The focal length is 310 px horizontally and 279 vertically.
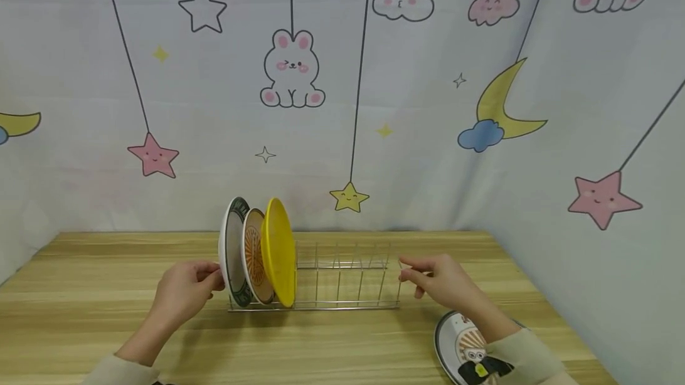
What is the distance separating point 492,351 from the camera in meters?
0.376

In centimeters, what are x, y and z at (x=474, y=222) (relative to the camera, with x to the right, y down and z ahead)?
(32.2, 8.4, 77.2)

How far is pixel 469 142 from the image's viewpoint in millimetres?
650

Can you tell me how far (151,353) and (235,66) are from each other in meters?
0.488

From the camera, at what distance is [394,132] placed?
0.619 meters

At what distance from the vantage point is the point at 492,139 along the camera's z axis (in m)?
0.666

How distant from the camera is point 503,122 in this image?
0.655 m

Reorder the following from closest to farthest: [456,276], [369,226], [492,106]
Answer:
[456,276], [492,106], [369,226]

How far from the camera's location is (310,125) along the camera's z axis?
1.976 ft

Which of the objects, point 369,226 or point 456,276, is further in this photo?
point 369,226

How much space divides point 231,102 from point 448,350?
588mm

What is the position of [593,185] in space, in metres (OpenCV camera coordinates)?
(0.410, -0.011, 0.531)

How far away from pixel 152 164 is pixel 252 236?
0.279 m

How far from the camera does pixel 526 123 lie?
65.0 cm

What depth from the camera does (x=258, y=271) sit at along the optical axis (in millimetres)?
508

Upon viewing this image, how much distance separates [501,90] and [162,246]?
0.759 metres

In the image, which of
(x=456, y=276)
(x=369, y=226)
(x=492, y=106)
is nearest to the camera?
(x=456, y=276)

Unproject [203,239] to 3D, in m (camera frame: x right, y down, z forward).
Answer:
(-0.304, 0.114, 0.649)

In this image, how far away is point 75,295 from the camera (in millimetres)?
515

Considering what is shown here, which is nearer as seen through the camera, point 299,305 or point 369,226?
point 299,305

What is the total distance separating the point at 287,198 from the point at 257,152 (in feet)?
0.430

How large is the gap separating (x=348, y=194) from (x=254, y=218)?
9.54 inches

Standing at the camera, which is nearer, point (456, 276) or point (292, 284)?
point (456, 276)
